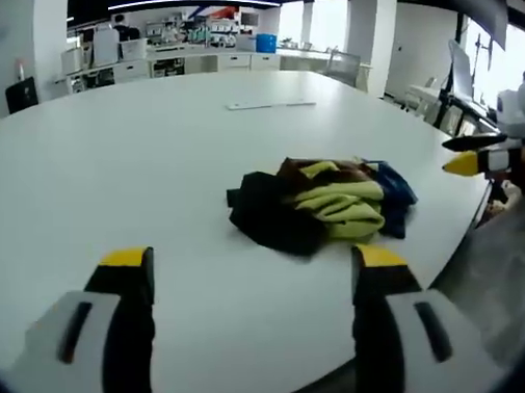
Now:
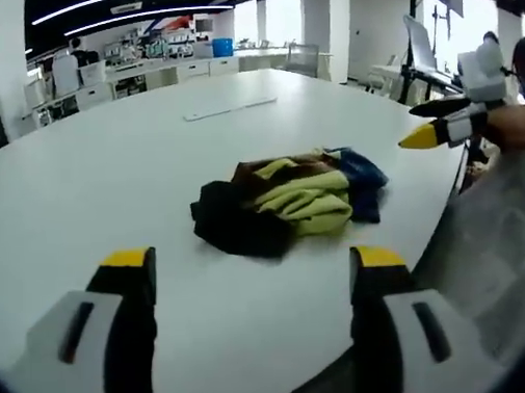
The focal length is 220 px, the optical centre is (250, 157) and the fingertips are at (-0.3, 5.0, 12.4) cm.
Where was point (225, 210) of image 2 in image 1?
[264, 202]
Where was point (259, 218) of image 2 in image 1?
[295, 215]
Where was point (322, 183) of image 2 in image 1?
[360, 191]
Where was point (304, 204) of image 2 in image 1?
[341, 208]
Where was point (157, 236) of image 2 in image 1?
[186, 221]
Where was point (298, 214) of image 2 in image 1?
[334, 217]
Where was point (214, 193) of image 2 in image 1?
[256, 184]
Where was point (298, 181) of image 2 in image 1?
[338, 185]
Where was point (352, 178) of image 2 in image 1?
[387, 191]
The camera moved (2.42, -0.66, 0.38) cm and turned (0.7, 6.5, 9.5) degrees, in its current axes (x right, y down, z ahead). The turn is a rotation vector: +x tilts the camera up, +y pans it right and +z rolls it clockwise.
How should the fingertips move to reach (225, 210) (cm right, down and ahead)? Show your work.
Same point in image 1: (264, 202)
Lens distortion: small
Without the rotation = (264, 202) rotated by (-0.7, -6.5, -9.5) degrees = (247, 204)
Disparity in x = 247 - 225 = 22 px
Pixels from centre = 247 - 250 = -3 px
Depth = (focal length × move right - pixels from centre × move ahead) / disparity = (220 × 2.42 - (-3) × 0.38) / 22 = (532.4 - (-1.14)) / 22 = 533.54 / 22 = 24.3 cm
Right of the camera ≈ -2.8 cm
Down from the camera ≈ 6.0 cm
Offset = (right, down, depth) - fingertips = (-2.8, 6.0, 24.3) - (-0.3, 5.0, 12.4) = (-2.5, 1.0, 11.9) cm
Is that point where the fingertips would close? no
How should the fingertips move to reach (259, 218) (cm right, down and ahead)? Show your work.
Same point in image 1: (295, 215)
Lens distortion: too large to triangulate
Depth by eye ≈ 23.7 cm
Right of the camera ≈ 1.0 cm
Down from the camera ≈ 6.8 cm
Offset = (right, down, depth) - fingertips = (1.0, 6.8, 23.7) - (-0.3, 5.0, 12.4) = (1.3, 1.8, 11.3) cm
Is that point where the fingertips would close? no
